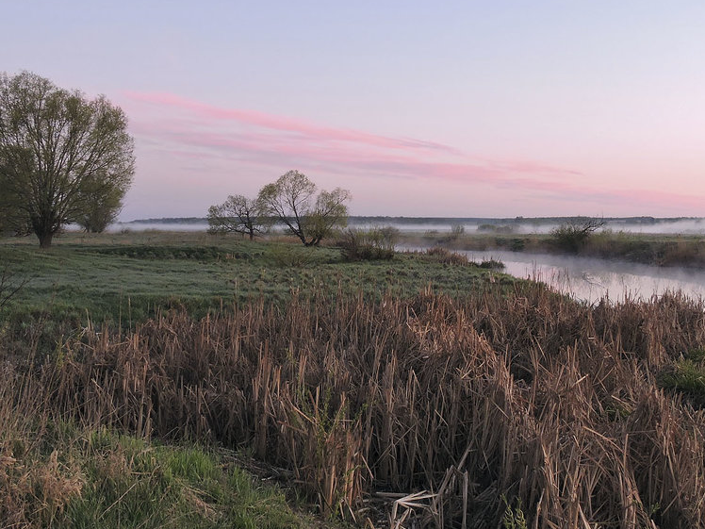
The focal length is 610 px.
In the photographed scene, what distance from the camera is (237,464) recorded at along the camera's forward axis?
555 cm

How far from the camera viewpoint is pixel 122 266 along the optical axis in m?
22.2

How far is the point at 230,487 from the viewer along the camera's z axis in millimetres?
4779

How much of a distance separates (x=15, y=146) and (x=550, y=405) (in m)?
34.1

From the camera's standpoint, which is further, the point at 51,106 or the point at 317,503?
the point at 51,106

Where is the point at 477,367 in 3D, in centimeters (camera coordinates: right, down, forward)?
(154, 127, 736)

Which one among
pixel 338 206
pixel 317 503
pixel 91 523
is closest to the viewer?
pixel 91 523

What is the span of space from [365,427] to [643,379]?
216 inches

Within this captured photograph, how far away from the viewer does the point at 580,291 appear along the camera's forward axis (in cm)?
2081

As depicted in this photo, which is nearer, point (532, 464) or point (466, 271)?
point (532, 464)

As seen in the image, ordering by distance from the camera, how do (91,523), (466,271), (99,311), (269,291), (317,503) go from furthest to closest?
(466,271) → (269,291) → (99,311) → (317,503) → (91,523)

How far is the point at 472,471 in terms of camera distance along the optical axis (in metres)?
5.76

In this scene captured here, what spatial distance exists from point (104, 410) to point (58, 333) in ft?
15.6

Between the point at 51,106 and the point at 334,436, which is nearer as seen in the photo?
the point at 334,436

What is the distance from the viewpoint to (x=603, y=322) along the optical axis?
11.3 metres

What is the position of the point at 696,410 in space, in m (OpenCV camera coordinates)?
(4.95, 2.11, 8.23)

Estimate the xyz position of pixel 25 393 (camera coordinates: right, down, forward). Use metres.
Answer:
(-2.65, 1.07, 5.31)

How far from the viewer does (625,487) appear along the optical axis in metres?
4.68

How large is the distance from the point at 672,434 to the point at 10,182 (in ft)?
114

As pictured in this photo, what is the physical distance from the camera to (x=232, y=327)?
9512 mm

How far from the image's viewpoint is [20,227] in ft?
123

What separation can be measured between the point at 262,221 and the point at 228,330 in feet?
110

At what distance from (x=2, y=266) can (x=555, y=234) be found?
3259cm
